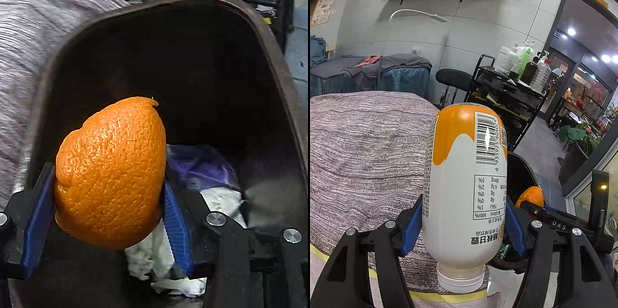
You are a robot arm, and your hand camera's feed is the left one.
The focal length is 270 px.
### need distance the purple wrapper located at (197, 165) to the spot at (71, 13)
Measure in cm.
29.0

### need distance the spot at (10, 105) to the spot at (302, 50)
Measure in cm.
111.2

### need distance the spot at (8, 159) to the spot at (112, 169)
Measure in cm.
13.3

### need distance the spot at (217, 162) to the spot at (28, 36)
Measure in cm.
33.5

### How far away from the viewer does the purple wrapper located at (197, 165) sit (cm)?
42.1

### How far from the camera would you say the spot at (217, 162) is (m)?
0.431

